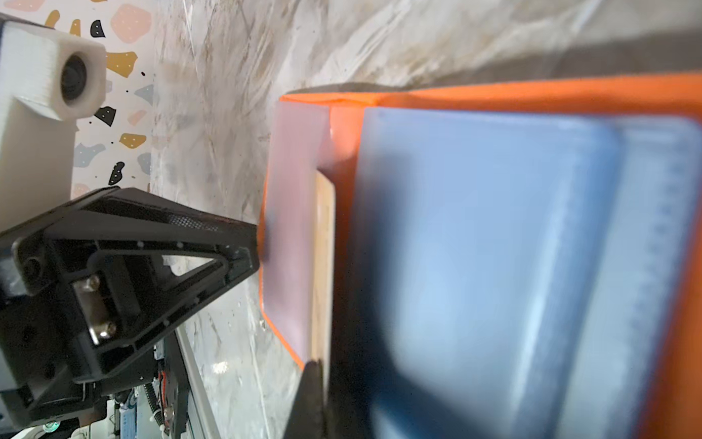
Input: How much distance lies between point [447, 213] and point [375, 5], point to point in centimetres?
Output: My estimate is 6.9 centimeters.
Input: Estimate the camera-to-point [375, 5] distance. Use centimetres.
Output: Close to 10.0 centimeters.
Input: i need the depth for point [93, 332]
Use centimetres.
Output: 13.6 centimeters, roughly.
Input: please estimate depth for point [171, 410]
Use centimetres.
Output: 32.6 centimeters, roughly.
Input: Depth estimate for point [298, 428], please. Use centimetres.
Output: Its depth is about 7.3 centimeters.
